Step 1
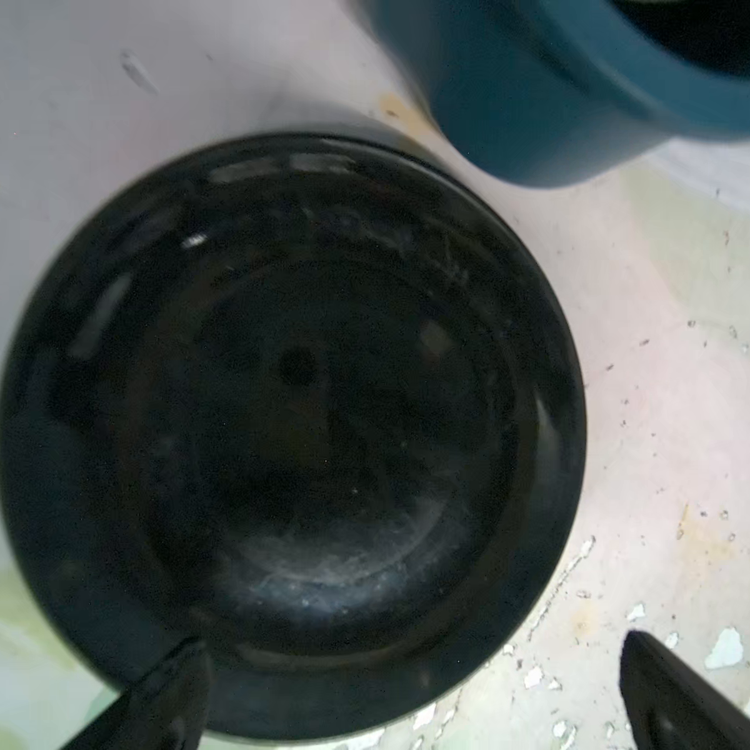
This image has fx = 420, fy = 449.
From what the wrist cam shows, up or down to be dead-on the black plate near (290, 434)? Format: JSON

{"estimate": "up"}

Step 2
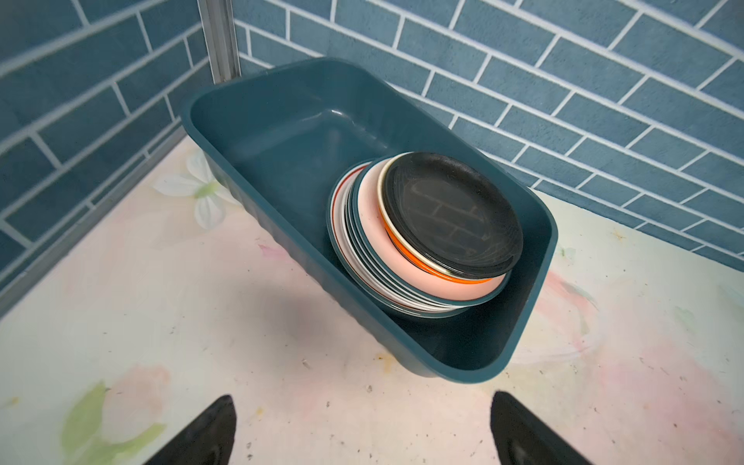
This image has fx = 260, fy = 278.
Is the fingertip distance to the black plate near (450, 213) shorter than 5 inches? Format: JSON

{"estimate": false}

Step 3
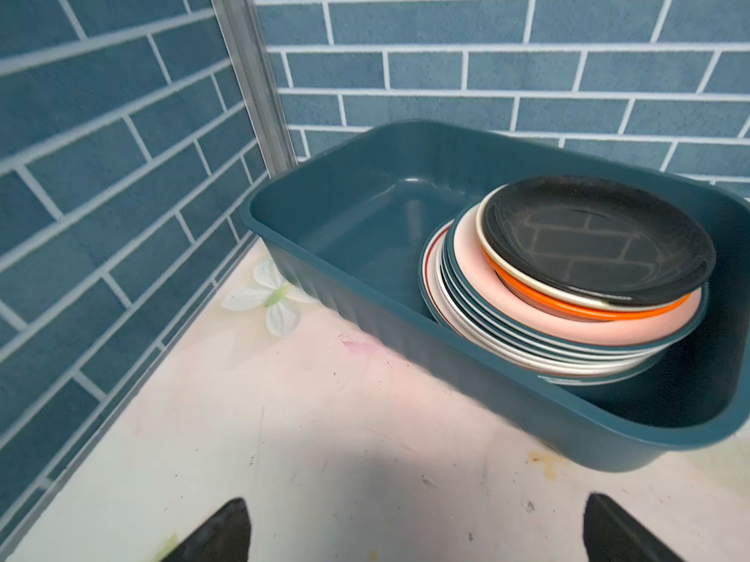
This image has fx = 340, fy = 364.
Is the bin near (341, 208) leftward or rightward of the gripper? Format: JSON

{"estimate": "left"}

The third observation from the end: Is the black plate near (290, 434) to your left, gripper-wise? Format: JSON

{"estimate": true}

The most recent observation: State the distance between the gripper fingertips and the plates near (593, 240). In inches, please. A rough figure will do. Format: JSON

{"estimate_in": 9}

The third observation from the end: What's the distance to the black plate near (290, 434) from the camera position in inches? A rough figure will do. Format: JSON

{"estimate_in": 5}

